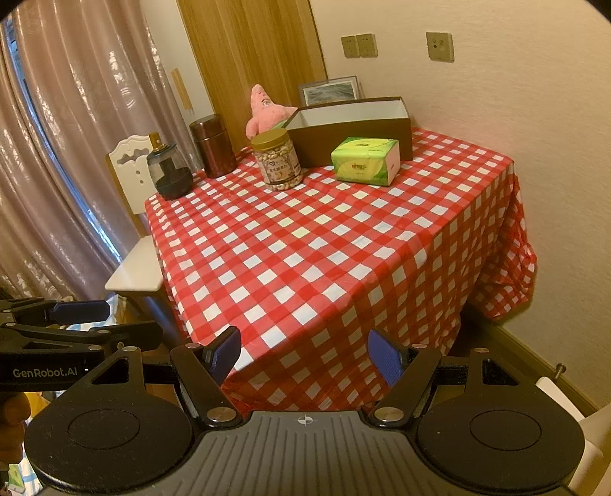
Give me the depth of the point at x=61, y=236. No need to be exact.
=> 134 cm.
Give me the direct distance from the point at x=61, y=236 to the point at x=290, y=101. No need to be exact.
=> 162 cm.
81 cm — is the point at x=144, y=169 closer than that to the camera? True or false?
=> False.
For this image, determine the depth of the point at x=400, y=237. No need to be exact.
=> 47 cm.
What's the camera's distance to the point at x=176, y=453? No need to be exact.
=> 4 cm.
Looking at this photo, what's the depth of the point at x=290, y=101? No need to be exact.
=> 100 cm.
